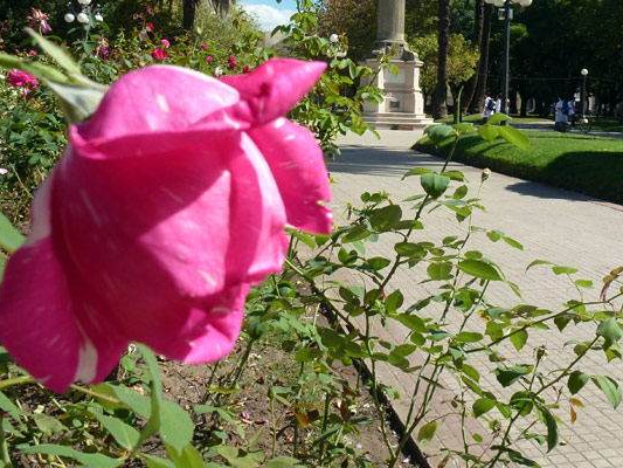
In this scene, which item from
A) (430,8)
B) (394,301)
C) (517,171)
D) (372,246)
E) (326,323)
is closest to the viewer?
(394,301)

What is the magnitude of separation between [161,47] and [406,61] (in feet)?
72.7

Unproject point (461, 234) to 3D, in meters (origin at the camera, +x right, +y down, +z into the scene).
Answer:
(1.59, 0.01, 8.93)

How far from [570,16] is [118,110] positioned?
48976 millimetres

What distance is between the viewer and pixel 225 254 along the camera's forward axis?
41 cm

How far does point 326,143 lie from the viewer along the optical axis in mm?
5030

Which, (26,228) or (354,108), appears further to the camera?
(26,228)

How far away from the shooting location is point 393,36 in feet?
87.4

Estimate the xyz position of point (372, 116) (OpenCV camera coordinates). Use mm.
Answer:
(1954, -3771, 27109)

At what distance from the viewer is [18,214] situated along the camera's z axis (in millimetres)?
6215

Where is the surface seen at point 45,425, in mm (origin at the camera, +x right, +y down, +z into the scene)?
(-660, 476, 2182)

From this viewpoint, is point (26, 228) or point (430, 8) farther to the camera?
point (430, 8)

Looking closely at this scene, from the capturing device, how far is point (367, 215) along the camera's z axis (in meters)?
2.40

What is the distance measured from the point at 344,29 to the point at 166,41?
3688 cm

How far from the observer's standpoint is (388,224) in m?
1.82

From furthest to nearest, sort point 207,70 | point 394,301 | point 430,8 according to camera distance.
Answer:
point 430,8
point 207,70
point 394,301

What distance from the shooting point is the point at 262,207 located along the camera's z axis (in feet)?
1.40

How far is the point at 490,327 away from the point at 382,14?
83.8 ft

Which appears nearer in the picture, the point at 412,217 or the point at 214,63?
the point at 214,63

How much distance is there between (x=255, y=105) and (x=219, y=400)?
3034 mm

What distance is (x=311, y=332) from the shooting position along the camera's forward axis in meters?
2.75

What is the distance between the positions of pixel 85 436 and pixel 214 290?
2.19 meters

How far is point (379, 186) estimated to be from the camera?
12.1 m
